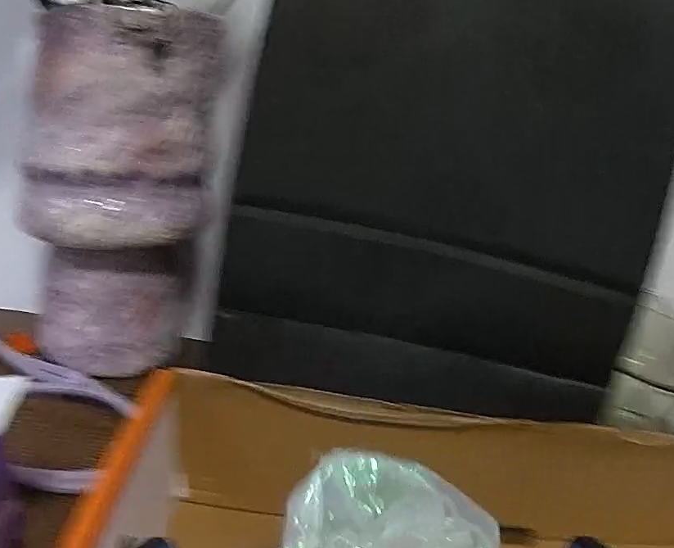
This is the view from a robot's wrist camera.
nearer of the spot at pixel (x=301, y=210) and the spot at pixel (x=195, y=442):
the spot at pixel (x=195, y=442)
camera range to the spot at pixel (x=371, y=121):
338 mm
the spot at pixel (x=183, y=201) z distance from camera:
371 mm
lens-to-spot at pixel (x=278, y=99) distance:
335 mm
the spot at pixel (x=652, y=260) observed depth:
326 mm
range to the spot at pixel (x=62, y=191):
340 mm
